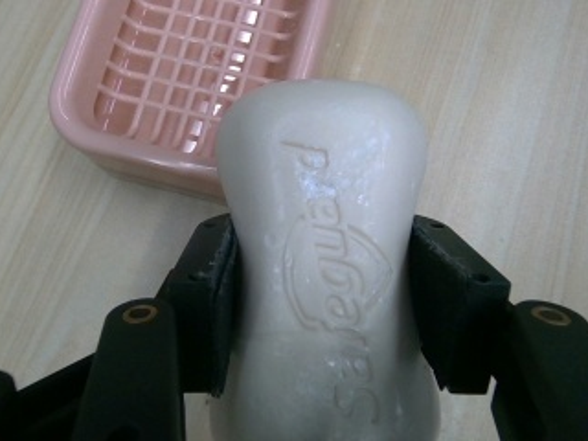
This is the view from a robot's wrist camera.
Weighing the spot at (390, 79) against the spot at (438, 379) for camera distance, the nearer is the spot at (438, 379).
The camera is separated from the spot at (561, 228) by 0.162 m.
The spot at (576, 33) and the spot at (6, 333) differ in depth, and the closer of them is the spot at (6, 333).
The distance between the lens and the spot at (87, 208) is 0.158 m.
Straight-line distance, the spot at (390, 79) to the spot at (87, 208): 0.136 m.
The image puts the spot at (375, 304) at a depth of 0.072 m.
